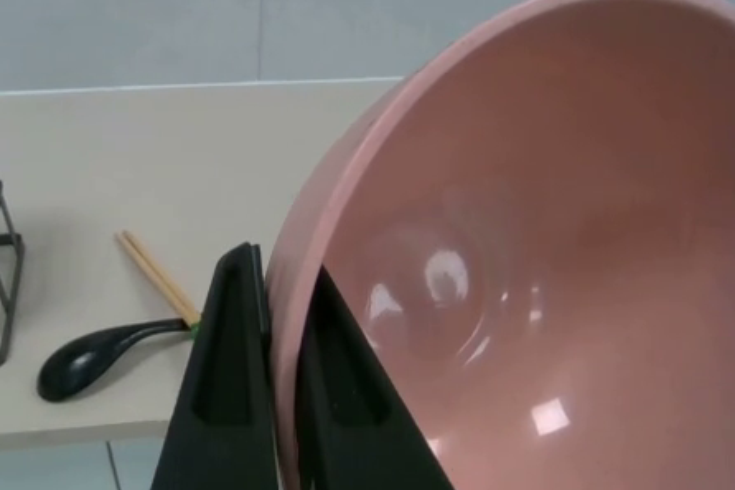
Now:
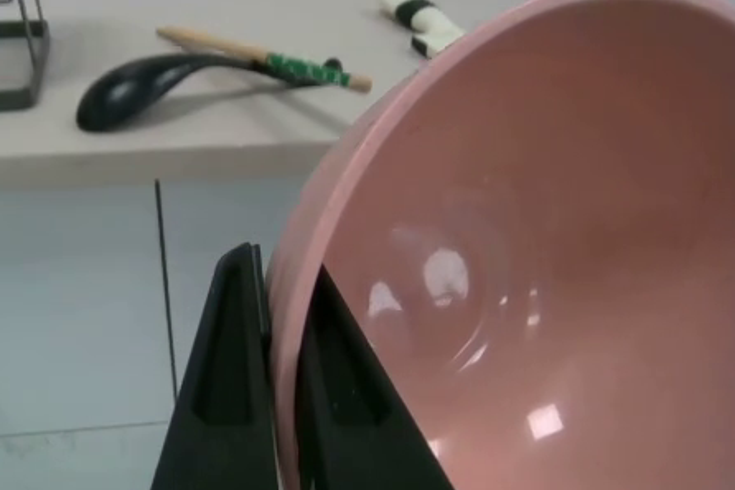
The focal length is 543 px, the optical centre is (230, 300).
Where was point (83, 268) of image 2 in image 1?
[50, 483]
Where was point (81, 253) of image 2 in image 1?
[48, 475]
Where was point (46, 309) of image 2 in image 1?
out of view
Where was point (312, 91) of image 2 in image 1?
hidden
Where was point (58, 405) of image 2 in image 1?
out of view
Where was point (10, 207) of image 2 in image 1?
out of view
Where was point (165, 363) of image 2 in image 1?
out of view
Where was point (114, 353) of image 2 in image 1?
out of view
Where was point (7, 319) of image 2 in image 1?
out of view
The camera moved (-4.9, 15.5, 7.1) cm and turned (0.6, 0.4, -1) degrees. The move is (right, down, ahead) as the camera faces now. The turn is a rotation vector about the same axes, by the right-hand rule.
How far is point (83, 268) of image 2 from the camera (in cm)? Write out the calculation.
In image 1: (50, 483)
Lens distortion: small
With the camera's turn undone = (50, 483) rotated by (-0.6, -0.4, 1) degrees = (42, 487)
Shift in y = 487 - 268 = 219 px
Pixels from centre = 487 - 300 = 187 px
Depth = (focal length × move down - pixels from centre × move ahead) / shift = (543 × 15.5 - 187 × 7.1) / 219 = (8416.5 - 1327.7) / 219 = 7088.8 / 219 = 32.4 cm
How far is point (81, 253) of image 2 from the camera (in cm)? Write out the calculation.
In image 1: (48, 475)
Lens distortion: small
With the camera's turn undone = (48, 475) rotated by (-0.6, -0.4, 1) degrees = (40, 478)
Shift in y = 478 - 253 = 225 px
Pixels from centre = 478 - 300 = 178 px
Depth = (focal length × move down - pixels from centre × move ahead) / shift = (543 × 15.5 - 178 × 7.1) / 225 = (8416.5 - 1263.8) / 225 = 7152.7 / 225 = 31.8 cm
